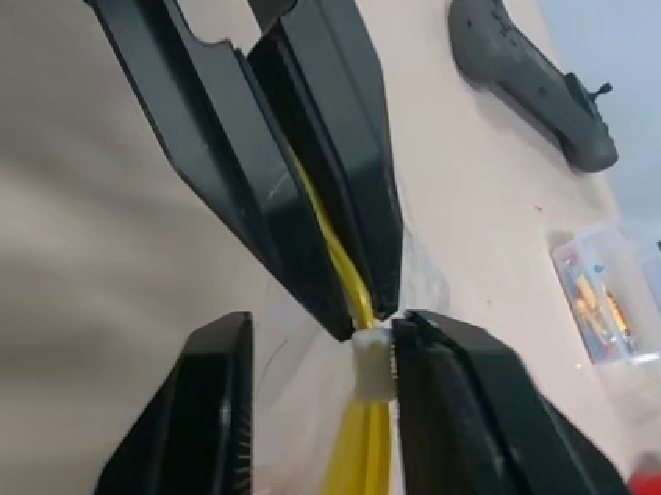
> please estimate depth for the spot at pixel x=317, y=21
about 9.7 centimeters
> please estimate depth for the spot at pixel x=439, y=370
about 7.5 centimeters
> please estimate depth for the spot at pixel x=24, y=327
about 15.4 centimeters
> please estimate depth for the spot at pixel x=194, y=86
about 9.2 centimeters
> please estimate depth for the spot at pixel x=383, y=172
about 10.1 centimeters
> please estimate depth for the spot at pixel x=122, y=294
about 18.1 centimeters
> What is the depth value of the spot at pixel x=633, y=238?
about 51.3 centimeters
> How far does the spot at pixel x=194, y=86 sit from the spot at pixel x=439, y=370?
about 5.4 centimeters
